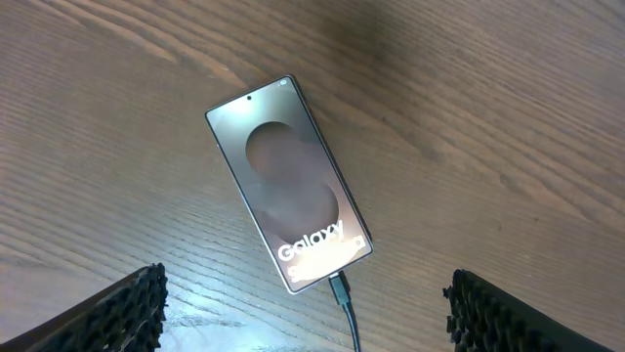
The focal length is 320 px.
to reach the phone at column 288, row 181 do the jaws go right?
nope

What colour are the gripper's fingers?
Black

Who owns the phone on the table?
The photo can't show who owns it.

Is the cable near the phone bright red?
No, the cable is dark.

